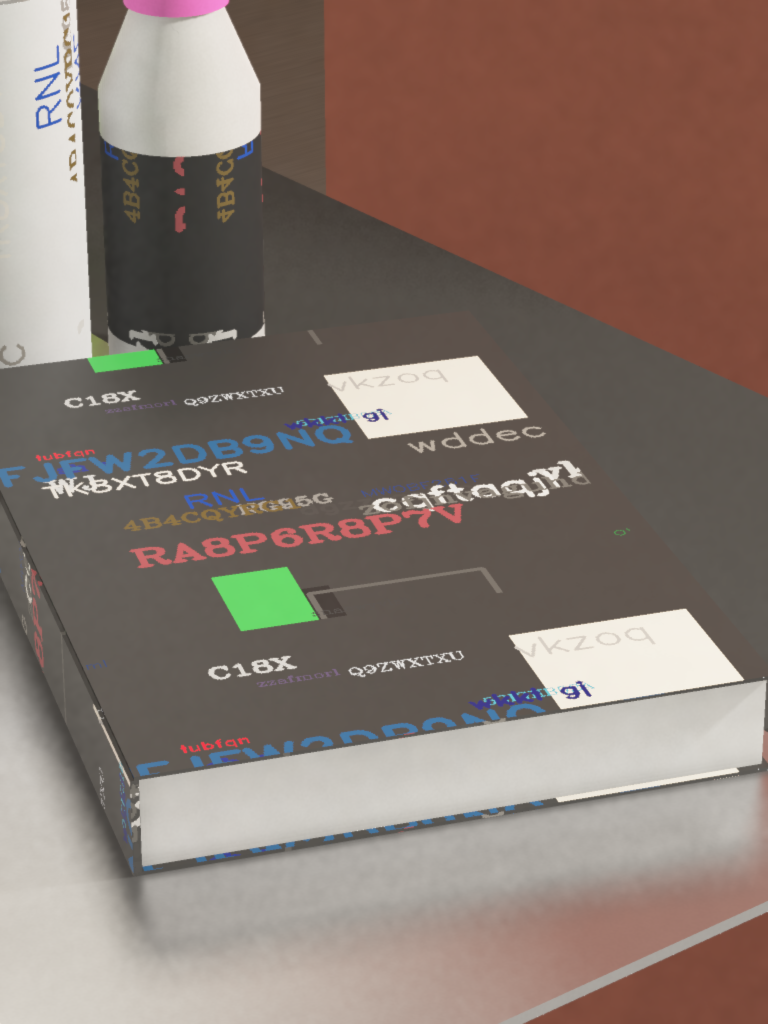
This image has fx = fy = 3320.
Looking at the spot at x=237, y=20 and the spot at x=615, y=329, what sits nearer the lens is the spot at x=615, y=329.
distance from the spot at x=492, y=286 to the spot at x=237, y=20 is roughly 283.2 centimetres
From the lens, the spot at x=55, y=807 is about 77.5 centimetres away.
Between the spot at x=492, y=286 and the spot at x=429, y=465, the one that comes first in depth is the spot at x=429, y=465.
